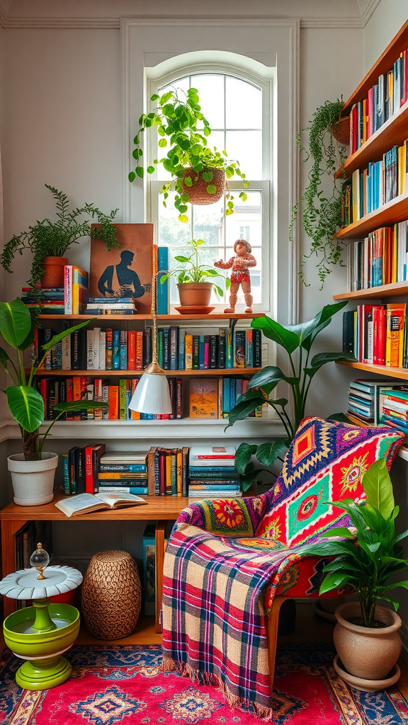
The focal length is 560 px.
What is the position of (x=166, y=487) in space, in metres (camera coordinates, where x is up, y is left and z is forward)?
(-0.62, 0.18, 2.79)

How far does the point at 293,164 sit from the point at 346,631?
7.27 feet

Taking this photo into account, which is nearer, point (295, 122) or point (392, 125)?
point (392, 125)

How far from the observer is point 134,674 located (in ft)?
7.30

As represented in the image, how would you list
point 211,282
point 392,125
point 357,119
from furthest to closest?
point 211,282
point 357,119
point 392,125

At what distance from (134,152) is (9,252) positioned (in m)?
0.81

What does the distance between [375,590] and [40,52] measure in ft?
9.88

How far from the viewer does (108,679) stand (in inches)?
86.2

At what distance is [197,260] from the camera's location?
3150 mm

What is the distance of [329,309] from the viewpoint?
2.62 m

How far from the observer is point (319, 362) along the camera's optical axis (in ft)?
8.78

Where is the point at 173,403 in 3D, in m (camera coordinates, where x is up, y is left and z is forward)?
(-0.22, 0.16, 2.95)

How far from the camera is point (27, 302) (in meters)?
2.80

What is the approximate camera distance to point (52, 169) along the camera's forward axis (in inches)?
118

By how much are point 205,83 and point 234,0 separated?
421 millimetres

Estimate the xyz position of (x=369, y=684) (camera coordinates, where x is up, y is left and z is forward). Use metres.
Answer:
(-1.17, -0.60, 2.04)

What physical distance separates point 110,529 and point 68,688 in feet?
3.20

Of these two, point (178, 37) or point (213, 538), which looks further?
point (178, 37)

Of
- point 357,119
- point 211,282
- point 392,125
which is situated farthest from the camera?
point 211,282

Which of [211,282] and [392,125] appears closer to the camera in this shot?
[392,125]

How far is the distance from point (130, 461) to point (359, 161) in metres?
1.78

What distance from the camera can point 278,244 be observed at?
2982 mm

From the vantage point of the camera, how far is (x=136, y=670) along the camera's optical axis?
2.25 meters
